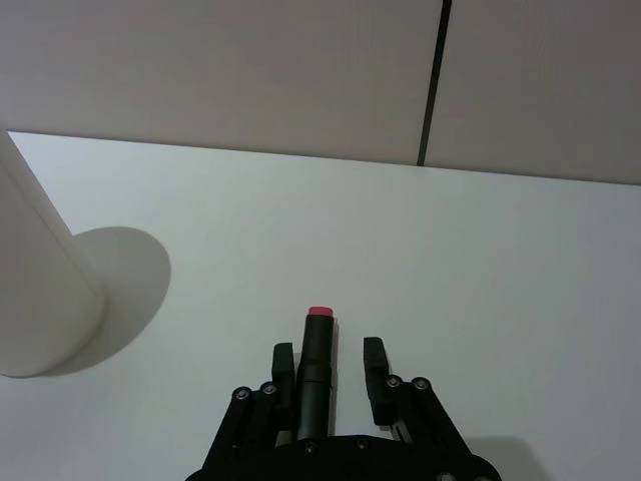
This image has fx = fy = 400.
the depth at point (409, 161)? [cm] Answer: ~25.8 centimetres.
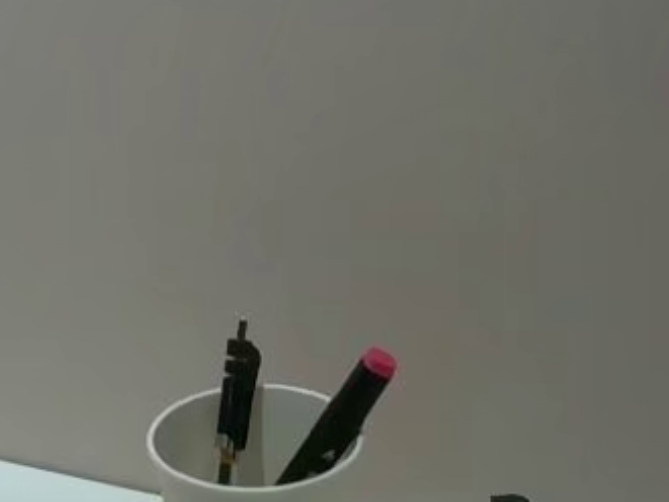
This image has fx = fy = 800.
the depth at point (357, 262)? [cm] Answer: ~39.1 centimetres.
